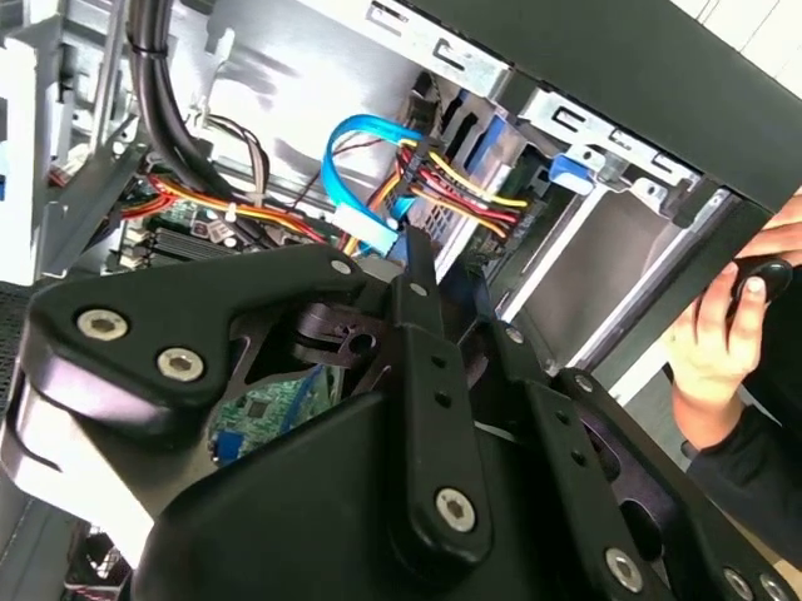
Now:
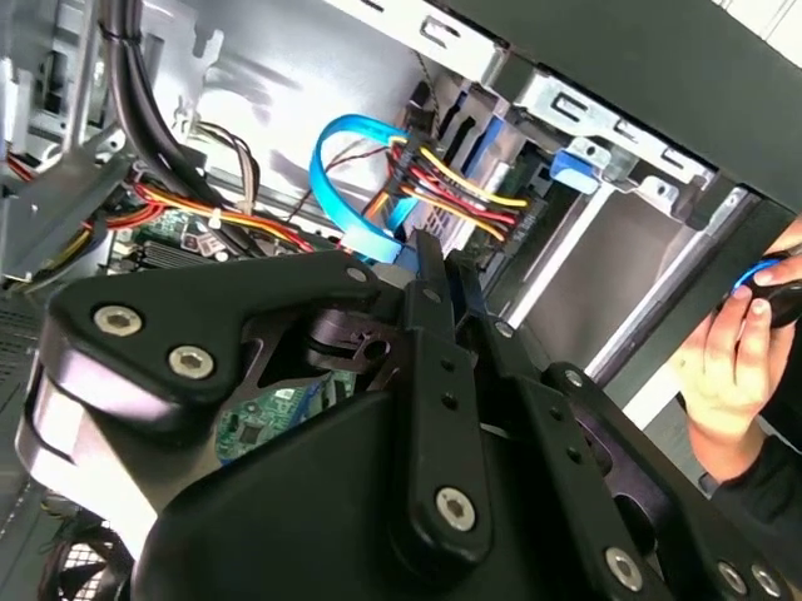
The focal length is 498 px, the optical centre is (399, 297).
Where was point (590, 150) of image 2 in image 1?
[587, 155]
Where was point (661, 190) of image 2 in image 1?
[651, 191]
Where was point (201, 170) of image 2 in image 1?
[209, 159]
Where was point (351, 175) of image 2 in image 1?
[354, 162]
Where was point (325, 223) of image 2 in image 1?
[328, 208]
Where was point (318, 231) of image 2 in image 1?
[322, 216]
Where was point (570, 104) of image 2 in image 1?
[570, 116]
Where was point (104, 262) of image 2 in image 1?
[116, 248]
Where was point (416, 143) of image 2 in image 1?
[425, 147]
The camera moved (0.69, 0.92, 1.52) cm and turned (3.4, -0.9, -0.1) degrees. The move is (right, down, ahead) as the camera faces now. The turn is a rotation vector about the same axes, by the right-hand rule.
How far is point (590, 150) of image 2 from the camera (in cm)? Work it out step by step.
In image 1: (587, 155)
Lens distortion: small
With the camera's turn undone = (587, 155) rotated by (-3.4, 0.9, 0.1) degrees = (593, 186)
Disparity in y = 186 - 150 = 36 px
Pixels from centre = 186 - 297 = -111 px
Depth = (focal length · move down - pixels from centre · move ahead) / disparity = (498 · 0.92 - (-111) · 1.52) / 36 = (458.16 - (-168.72)) / 36 = 626.88 / 36 = 17.4 cm
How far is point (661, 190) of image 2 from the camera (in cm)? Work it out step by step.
In image 1: (651, 191)
Lens distortion: small
With the camera's turn undone = (651, 191) rotated by (-3.4, 0.9, 0.1) degrees = (658, 221)
Disparity in y = 221 - 190 = 31 px
Pixels from centre = 221 - 297 = -76 px
Depth = (focal length · move down - pixels from centre · move ahead) / disparity = (498 · 0.92 - (-76) · 1.52) / 31 = (458.16 - (-115.52)) / 31 = 573.68 / 31 = 18.5 cm
